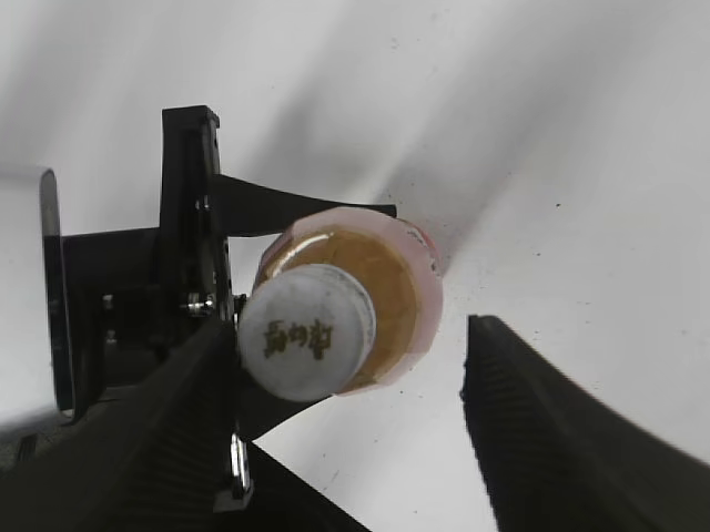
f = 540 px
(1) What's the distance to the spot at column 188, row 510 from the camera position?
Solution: 88 millimetres.
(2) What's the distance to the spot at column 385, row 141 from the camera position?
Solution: 333 millimetres.
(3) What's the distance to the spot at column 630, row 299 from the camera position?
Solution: 309 millimetres.
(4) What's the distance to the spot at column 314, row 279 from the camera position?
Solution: 119 millimetres.
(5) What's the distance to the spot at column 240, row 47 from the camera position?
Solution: 348 millimetres.
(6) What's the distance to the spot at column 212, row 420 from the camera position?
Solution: 100 millimetres.
